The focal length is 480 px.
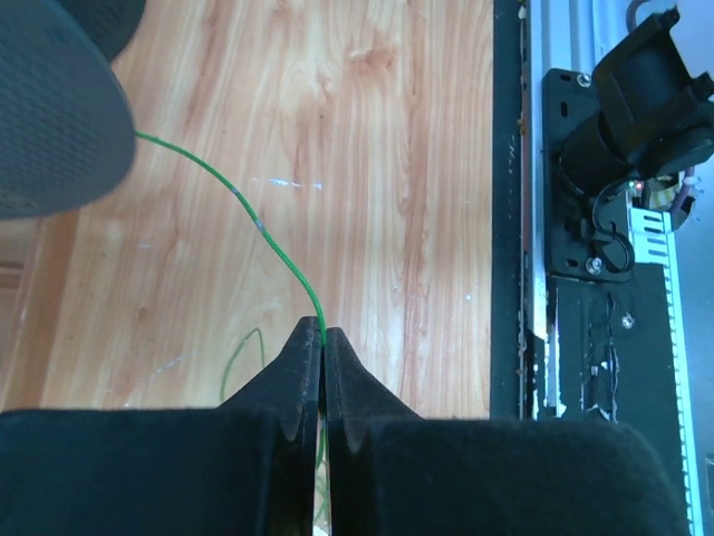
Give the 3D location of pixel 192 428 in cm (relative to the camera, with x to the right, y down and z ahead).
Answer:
(-1.2, 1.1, 3.3)

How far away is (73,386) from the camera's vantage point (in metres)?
0.313

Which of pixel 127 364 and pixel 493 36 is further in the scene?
pixel 493 36

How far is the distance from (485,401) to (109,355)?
0.273 meters

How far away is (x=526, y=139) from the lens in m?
0.442

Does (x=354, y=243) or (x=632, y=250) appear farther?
(x=632, y=250)

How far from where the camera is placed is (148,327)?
0.333 m

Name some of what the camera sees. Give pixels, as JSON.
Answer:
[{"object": "thin yellowish-green cable", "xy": [262, 229]}]

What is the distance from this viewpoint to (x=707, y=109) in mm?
290

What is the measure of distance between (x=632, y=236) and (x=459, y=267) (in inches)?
6.35

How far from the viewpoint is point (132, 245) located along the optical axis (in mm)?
348

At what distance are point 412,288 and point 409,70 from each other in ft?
0.663

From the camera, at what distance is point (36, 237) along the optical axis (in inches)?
11.49

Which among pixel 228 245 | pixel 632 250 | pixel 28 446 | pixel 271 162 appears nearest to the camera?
pixel 28 446

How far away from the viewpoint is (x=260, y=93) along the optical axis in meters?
0.404

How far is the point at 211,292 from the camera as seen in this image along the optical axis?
349 mm

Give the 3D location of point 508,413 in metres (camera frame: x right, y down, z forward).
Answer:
(0.114, 0.110, 0.370)

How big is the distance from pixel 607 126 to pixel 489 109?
10.5 cm
